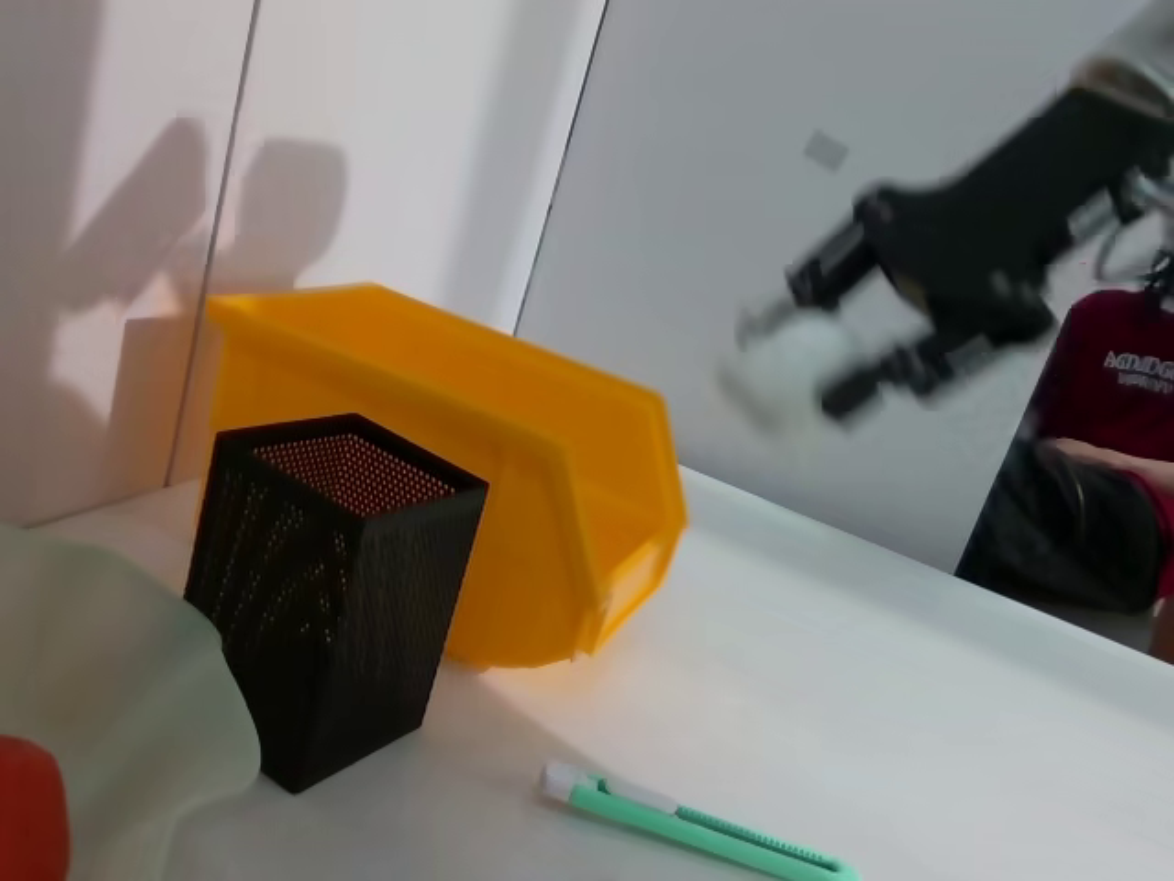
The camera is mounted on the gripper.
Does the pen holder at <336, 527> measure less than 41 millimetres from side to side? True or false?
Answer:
false
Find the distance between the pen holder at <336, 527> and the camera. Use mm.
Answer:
367 millimetres
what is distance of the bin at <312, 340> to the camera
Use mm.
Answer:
484 millimetres
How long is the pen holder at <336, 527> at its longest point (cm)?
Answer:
13.8 centimetres
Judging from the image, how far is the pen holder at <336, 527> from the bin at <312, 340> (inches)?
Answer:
5.6 inches
